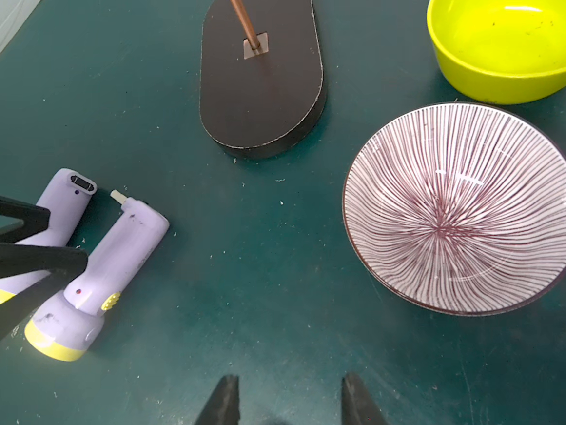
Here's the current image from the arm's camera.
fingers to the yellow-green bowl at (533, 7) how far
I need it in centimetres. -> 32.3
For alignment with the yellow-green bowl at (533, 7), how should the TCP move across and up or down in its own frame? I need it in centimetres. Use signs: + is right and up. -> 19.5, 10.3
